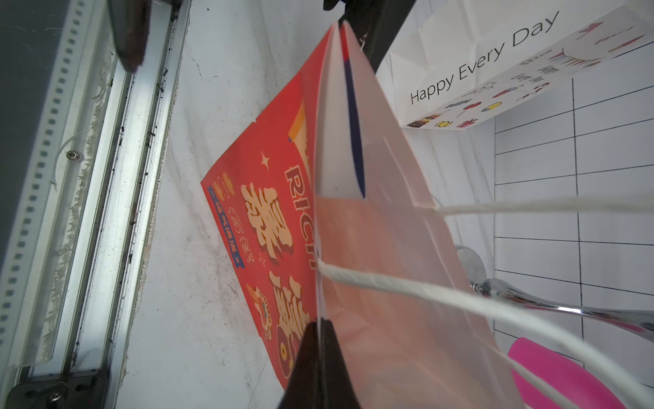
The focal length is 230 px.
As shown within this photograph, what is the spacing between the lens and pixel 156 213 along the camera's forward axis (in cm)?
27.0

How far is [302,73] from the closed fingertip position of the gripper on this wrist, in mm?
102

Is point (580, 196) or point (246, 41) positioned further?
point (580, 196)

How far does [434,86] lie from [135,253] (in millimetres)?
477

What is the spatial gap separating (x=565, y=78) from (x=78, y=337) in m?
0.728

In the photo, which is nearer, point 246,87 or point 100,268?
point 100,268

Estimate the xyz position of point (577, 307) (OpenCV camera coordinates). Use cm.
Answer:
(37.0, 13.7, 32.5)

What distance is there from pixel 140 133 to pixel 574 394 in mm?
597

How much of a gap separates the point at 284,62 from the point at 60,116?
0.270 metres

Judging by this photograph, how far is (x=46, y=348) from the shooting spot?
223 millimetres

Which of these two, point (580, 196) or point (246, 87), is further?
point (580, 196)

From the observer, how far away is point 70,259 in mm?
235

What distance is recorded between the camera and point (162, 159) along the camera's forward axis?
276 mm

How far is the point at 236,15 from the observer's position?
0.324m

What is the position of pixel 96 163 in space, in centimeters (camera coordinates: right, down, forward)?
(-24.1, -4.2, 24.9)

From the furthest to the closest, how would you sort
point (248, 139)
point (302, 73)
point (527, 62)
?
point (527, 62) > point (248, 139) > point (302, 73)

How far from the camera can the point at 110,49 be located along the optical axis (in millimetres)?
259

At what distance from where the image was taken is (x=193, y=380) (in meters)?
0.274

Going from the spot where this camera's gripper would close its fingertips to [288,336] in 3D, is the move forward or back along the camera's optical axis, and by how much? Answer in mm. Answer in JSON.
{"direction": "forward", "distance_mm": 44}

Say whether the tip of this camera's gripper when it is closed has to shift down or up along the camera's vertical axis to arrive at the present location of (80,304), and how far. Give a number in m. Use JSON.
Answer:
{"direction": "down", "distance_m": 0.046}

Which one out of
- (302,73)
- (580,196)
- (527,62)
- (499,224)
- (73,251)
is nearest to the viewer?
(302,73)

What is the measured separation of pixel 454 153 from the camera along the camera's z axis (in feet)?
1.685

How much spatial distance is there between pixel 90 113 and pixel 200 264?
0.195 metres

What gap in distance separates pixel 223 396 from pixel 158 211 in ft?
0.752

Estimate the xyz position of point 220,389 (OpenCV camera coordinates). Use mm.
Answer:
(-122, 216, 285)

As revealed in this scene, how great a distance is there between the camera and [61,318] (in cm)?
22.9

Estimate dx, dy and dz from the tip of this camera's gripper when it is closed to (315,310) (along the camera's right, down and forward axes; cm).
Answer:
(-0.2, -0.4, 1.3)
